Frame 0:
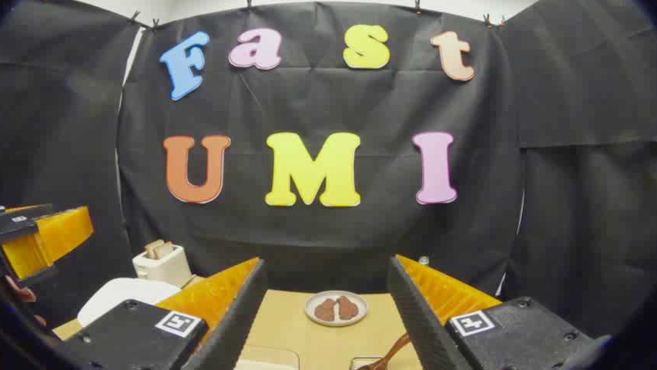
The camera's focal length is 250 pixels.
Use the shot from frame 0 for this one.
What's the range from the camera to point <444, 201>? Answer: It's roughly 35.7 inches from the lens.
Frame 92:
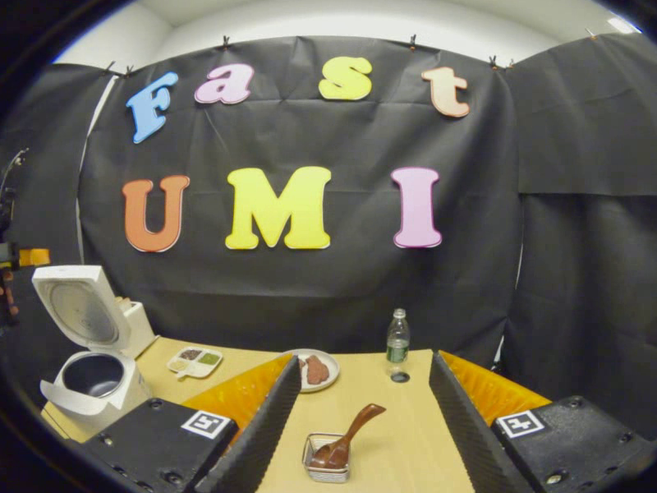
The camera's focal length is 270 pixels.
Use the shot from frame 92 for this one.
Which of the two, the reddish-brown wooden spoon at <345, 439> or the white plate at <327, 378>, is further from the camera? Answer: The white plate.
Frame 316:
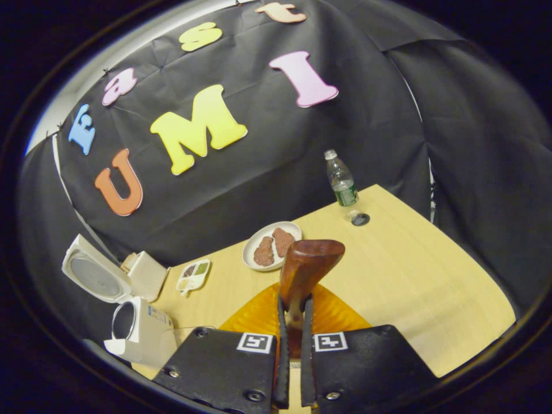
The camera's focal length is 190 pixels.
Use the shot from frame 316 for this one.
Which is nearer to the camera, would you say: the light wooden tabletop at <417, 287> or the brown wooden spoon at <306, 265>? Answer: It looks like the brown wooden spoon is nearer.
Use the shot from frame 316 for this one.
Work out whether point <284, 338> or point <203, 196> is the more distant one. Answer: Point <203, 196> lies farther out.
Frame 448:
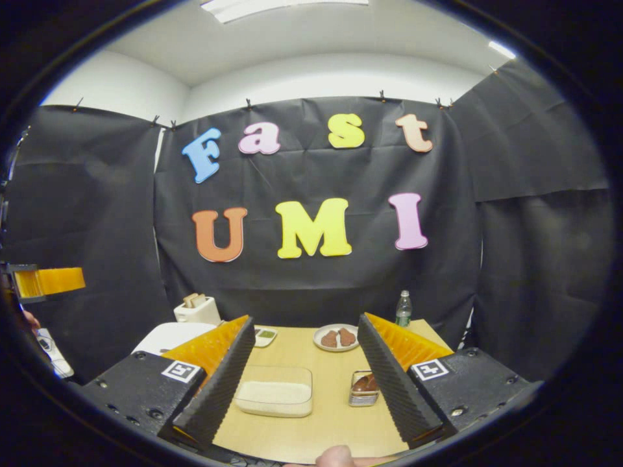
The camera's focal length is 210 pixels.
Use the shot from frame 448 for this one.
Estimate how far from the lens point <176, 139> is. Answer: Maybe 38.9 inches.
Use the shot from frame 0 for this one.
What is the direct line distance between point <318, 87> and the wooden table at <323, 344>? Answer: 40.5 inches
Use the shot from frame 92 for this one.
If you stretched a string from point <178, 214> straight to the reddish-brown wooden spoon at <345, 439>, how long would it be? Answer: It comes to 36.3 inches.
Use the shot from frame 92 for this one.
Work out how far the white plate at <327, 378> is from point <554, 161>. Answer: I'd say 43.5 inches.
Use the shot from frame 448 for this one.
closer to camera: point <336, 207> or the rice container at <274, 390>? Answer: Looks like the rice container at <274, 390>.
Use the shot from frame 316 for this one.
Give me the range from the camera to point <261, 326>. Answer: Depth: 3.2 inches.
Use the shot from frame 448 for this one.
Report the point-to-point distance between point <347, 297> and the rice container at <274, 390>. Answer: roughly 24.2 inches
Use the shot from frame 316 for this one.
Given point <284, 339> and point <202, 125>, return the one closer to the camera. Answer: Point <284, 339> is the nearer one.
